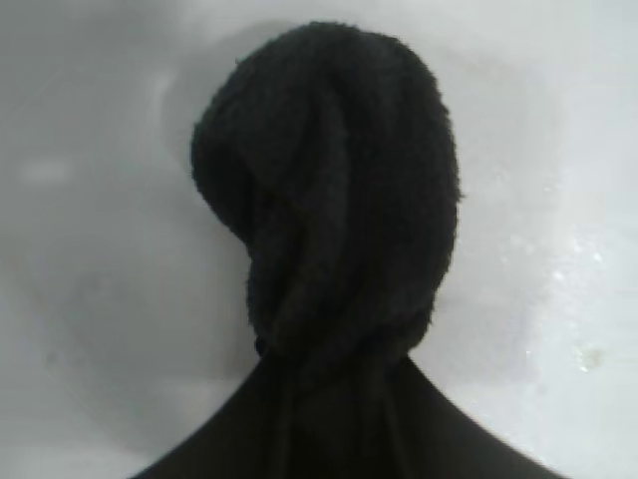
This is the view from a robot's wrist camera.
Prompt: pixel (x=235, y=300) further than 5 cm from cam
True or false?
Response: True

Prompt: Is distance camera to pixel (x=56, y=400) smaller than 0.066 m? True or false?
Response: False

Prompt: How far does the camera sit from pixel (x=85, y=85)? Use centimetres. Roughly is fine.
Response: The camera is 13 cm from pixel (x=85, y=85).

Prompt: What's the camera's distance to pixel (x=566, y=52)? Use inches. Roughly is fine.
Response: The depth is 5 in.

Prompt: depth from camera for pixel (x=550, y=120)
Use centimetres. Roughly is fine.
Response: Looks like 13 cm.

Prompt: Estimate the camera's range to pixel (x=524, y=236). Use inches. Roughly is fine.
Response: Close to 5 in.

